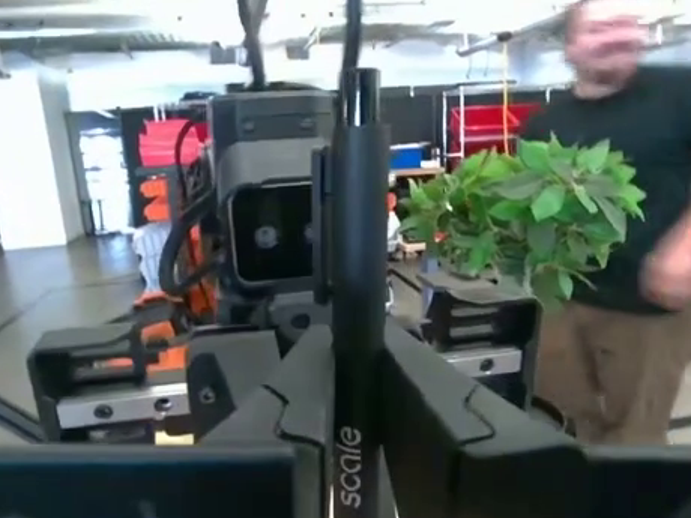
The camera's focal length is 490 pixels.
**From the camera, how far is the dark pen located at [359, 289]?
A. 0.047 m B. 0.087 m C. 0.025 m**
B. 0.087 m

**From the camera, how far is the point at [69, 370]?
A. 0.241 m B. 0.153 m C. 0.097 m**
B. 0.153 m

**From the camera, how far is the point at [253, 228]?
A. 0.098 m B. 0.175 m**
B. 0.175 m

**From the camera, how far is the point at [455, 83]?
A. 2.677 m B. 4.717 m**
B. 4.717 m

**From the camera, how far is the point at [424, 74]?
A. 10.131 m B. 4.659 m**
B. 4.659 m

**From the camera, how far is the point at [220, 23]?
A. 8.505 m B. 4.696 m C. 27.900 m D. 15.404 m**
B. 4.696 m

